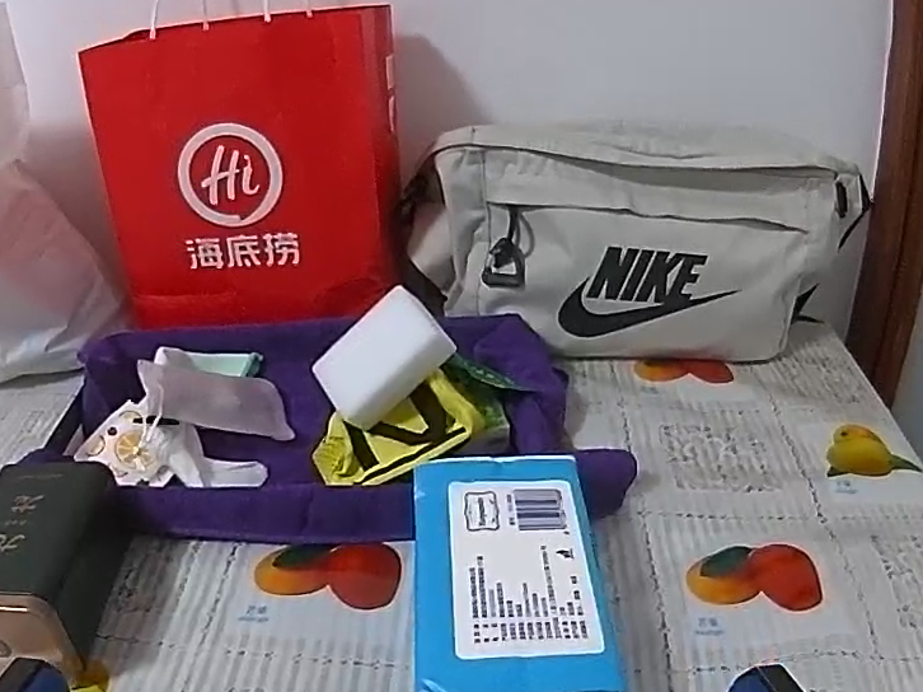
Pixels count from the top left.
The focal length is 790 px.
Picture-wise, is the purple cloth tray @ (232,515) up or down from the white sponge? down
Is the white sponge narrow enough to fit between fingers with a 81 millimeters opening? yes
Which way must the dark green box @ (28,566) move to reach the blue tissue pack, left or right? right
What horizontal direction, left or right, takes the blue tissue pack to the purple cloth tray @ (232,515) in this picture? left
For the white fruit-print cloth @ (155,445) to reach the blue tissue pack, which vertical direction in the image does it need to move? down
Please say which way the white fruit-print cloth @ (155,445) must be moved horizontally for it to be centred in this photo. right
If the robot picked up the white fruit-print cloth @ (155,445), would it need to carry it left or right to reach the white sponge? right
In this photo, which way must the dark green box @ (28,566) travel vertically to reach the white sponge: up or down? up
